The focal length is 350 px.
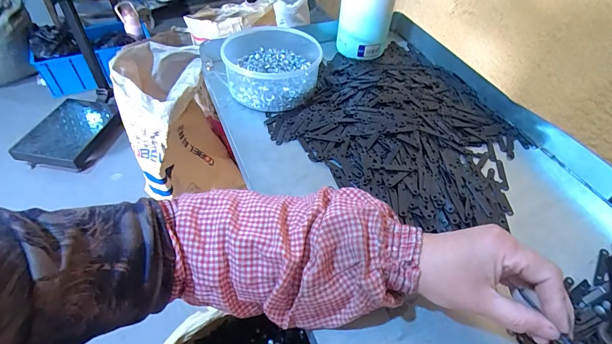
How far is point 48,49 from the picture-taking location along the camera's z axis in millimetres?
1693

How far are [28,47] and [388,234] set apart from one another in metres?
2.083

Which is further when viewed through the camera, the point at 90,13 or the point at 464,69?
the point at 90,13

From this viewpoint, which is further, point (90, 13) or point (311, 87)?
point (90, 13)

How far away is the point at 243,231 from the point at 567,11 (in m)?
1.322

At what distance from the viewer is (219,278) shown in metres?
0.301

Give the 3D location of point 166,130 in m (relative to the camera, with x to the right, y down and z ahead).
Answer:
(-0.405, -0.122, 1.024)

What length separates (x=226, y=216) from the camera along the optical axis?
309mm

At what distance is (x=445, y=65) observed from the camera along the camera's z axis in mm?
627

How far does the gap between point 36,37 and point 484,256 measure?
6.919ft

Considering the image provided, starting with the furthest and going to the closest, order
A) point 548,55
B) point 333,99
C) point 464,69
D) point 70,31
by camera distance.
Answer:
point 70,31
point 548,55
point 464,69
point 333,99

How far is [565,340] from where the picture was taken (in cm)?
25.3

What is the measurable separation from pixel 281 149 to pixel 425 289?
265 mm

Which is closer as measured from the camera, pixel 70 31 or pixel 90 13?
pixel 70 31

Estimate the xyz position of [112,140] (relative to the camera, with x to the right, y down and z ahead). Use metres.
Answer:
(-0.897, -0.148, 1.632)

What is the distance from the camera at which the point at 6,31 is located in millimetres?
1651

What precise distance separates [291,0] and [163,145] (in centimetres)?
149.2

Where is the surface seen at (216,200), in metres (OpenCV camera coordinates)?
(-0.082, 0.026, 0.322)

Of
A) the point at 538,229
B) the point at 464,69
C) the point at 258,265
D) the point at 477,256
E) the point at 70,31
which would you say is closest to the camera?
the point at 477,256

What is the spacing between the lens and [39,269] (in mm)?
219

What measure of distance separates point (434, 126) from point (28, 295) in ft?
1.563

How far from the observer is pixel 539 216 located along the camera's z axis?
1.381 feet

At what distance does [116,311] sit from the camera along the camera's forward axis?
0.264 meters
